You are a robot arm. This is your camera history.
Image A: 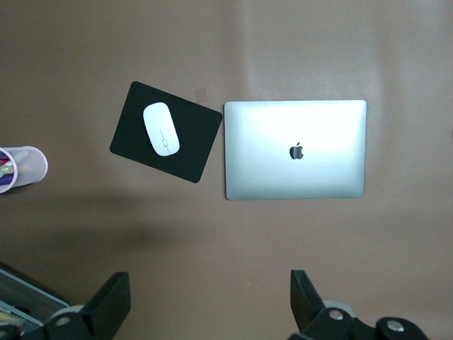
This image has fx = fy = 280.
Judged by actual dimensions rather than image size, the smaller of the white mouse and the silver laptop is the white mouse.
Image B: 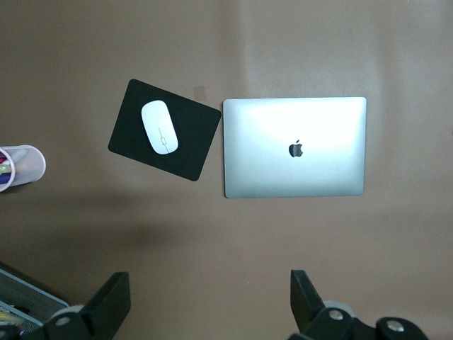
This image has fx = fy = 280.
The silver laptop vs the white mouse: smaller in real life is the white mouse.
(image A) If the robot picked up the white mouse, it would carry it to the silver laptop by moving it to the right in the frame.
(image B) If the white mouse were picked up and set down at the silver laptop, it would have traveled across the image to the right.
